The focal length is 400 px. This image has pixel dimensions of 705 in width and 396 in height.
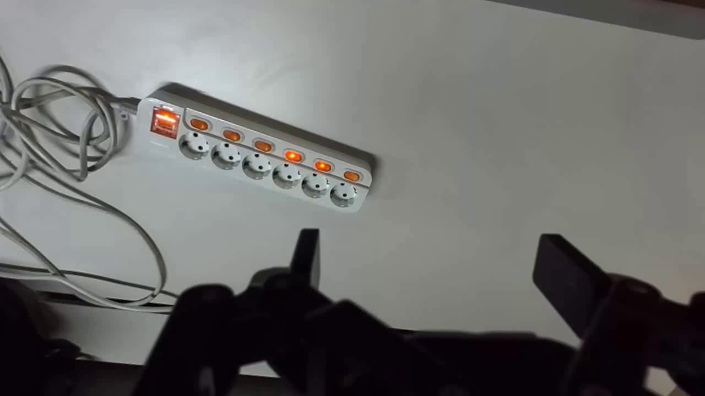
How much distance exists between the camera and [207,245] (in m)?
0.657

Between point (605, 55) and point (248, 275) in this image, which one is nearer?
point (605, 55)

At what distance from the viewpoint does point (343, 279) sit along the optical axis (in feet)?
2.301

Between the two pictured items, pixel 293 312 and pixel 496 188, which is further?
pixel 496 188

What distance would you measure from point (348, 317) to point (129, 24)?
0.542m

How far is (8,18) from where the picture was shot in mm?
487

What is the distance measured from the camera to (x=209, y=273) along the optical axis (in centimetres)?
68.5

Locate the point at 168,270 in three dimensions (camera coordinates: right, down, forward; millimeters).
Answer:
(-314, 120, 680)

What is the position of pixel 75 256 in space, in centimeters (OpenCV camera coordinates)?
(-45.6, 9.3, 66.0)

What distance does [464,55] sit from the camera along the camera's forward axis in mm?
520

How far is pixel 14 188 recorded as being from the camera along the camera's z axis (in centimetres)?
59.5

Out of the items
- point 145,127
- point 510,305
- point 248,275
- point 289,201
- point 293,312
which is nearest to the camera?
point 293,312

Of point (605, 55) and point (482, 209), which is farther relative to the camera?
point (482, 209)

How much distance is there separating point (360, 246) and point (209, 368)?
0.586 meters

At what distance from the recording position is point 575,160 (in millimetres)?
601

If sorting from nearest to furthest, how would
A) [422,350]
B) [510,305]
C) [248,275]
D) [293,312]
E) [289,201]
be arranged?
[422,350] < [293,312] < [289,201] < [248,275] < [510,305]

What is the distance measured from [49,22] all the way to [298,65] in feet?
0.988

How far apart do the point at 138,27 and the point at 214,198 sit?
247 millimetres

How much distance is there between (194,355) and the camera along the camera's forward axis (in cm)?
8.5

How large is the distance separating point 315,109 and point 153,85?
0.213 meters

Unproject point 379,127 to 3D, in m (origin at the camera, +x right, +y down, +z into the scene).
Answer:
(0.035, -0.102, 0.565)

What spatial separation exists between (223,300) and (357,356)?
0.043 m

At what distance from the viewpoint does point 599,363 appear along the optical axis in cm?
7.7
